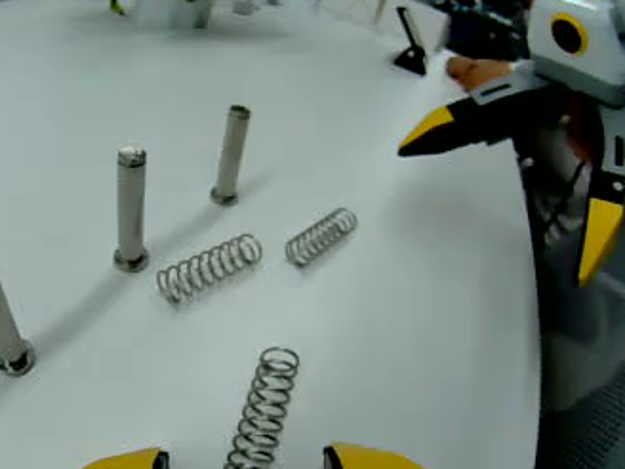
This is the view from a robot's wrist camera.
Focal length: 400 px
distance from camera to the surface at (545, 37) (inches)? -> 8.4
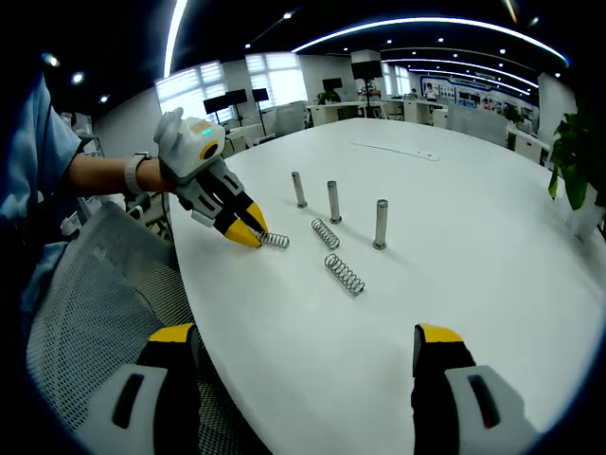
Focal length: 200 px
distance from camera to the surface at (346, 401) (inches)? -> 4.2
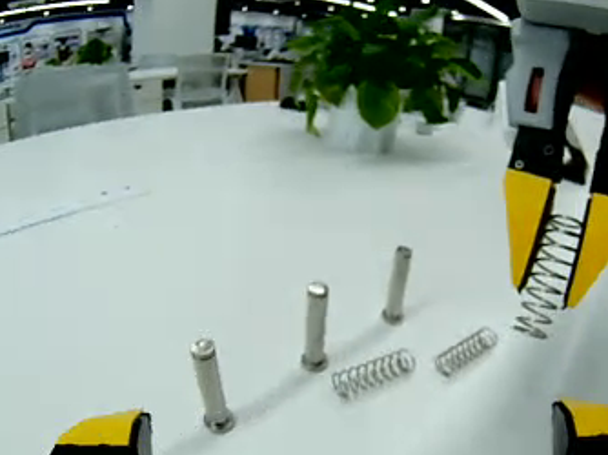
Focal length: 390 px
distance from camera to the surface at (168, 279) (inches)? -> 12.3
